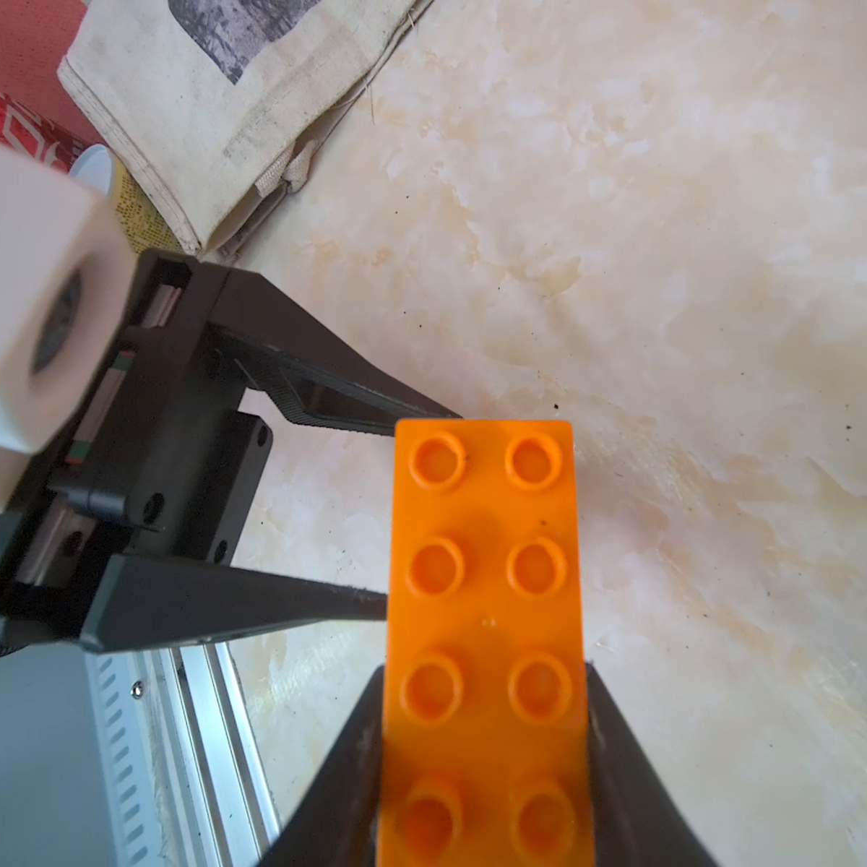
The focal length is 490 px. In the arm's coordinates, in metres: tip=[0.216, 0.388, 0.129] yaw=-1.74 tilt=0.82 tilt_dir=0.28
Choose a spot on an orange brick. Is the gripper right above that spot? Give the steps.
Orange brick: pixel (486, 787)
Going straight down, the gripper lands at: (480, 695)
Error right in the image ≈ 0.012 m
Error up in the image ≈ -0.005 m
Image right, in the arm's axes = (cos(yaw), sin(yaw)) = (cos(-1.74), sin(-1.74)) = (-0.168, -0.986)
Image up, in the arm's axes = (-sin(yaw), cos(yaw)) = (0.986, -0.168)
Move = error right × image right + error up × image up = 0.012 × (-0.168, -0.986) + (-0.005) × (0.986, -0.168) = (-0.007, -0.011) m
Goal = tip + move = (0.216, 0.388) + (-0.007, -0.011) = (0.209, 0.377) m
Length of the move = √((-0.007)² + (-0.011)²) = 0.013 m
Lined up (within 0.02 m)? 0.013 < 0.02, so yes
